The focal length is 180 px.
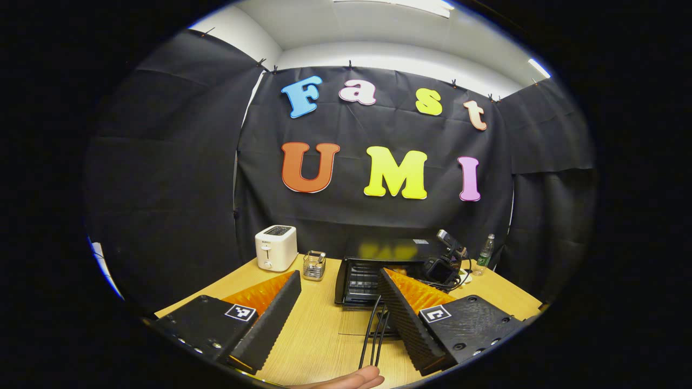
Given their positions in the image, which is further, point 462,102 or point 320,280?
point 462,102

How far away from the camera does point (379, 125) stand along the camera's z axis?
0.834m

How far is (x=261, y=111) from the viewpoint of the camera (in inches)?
31.84

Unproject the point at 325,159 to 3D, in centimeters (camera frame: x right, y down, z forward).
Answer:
(-9.1, -22.3, 83.6)

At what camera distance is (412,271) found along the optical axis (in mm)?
357

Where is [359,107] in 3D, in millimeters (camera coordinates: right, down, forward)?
(88, -579, 832)

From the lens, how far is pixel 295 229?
69.7 cm

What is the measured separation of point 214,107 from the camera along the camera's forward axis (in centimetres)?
53.7

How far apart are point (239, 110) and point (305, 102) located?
0.388 metres

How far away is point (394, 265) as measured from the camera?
1.196ft

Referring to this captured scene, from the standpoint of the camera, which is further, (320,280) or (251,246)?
(251,246)

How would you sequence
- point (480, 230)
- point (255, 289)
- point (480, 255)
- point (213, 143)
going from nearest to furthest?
point (255, 289), point (480, 255), point (213, 143), point (480, 230)

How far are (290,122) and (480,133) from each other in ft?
3.887

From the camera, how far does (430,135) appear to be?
0.823m

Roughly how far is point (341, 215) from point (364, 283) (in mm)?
426

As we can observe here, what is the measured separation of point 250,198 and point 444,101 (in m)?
1.379

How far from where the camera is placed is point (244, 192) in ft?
2.753

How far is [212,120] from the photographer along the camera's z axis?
0.560 meters

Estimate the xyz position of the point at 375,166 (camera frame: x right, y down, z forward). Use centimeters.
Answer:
(15.7, -18.1, 82.6)

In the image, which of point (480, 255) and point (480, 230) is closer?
point (480, 255)

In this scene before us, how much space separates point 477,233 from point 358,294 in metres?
0.830

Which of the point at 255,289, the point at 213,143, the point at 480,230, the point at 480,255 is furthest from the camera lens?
the point at 480,230

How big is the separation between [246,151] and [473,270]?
1298 millimetres
